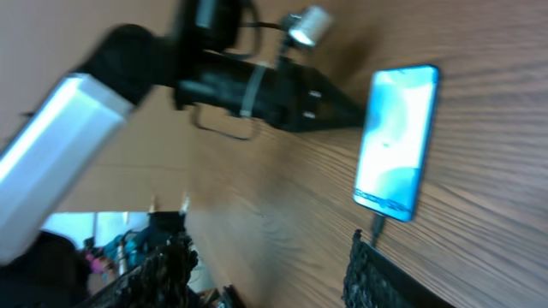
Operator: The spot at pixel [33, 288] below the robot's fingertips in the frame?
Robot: Yes
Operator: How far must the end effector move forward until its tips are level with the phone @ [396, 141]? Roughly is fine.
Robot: Around 20cm
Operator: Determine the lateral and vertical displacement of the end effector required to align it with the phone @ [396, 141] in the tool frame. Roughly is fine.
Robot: 13cm to the right, 4cm down
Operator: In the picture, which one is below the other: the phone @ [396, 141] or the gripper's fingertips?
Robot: The gripper's fingertips
